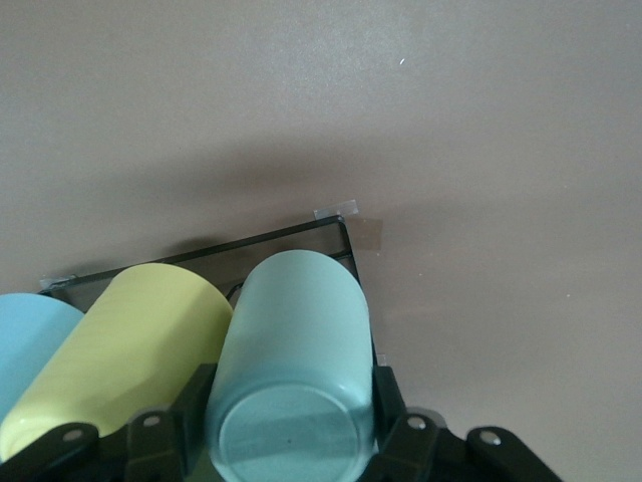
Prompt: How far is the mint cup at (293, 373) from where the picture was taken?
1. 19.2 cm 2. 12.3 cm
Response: 2. 12.3 cm

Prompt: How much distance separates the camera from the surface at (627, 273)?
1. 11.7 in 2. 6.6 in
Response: 1. 11.7 in

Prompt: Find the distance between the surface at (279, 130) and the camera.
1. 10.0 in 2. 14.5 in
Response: 1. 10.0 in

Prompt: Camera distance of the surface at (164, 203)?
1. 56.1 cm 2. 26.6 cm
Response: 2. 26.6 cm

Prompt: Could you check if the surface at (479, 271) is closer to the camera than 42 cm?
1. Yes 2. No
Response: 1. Yes

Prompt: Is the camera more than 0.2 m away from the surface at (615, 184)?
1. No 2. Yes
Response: 2. Yes

